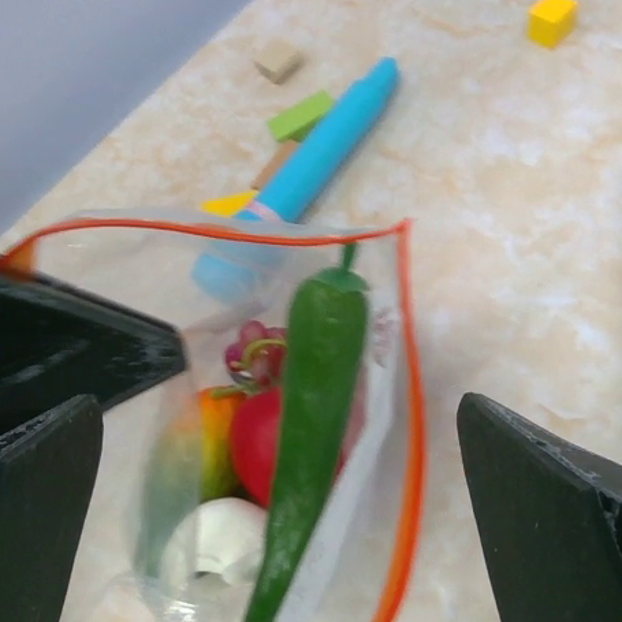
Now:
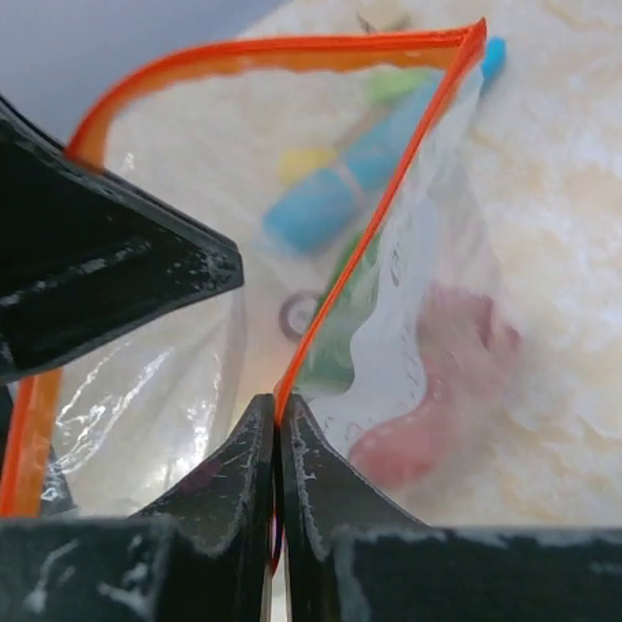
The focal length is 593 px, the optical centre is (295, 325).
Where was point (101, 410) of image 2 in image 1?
hidden
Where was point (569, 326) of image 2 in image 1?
[510, 316]
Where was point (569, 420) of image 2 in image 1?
[529, 409]
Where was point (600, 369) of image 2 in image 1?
[549, 353]
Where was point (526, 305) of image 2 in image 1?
[465, 304]
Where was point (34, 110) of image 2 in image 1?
out of view
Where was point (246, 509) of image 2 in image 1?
on the gripper
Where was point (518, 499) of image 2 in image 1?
hidden
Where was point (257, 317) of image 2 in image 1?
[205, 369]
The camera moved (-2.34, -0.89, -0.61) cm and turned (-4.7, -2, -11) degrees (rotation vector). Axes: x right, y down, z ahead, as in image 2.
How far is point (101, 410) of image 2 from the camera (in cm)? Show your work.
In image 1: hidden, so can't triangulate
Depth ≈ 42.0 cm
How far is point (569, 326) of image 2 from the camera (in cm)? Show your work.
In image 1: (510, 316)
Lens distortion: small
Without the rotation = (510, 316) rotated by (4.7, 2, 11) degrees = (536, 311)
Disparity in x = 536 - 569 = -33 px
Pixels from centre = 536 - 295 = 241 px
Depth = (focal length × move right - pixels from centre × move ahead) / disparity = (593 × (-2.34) - 241 × (-0.61)) / (-33) = (-1387.62 - (-147.01)) / (-33) = -1240.61 / (-33) = 37.6 cm
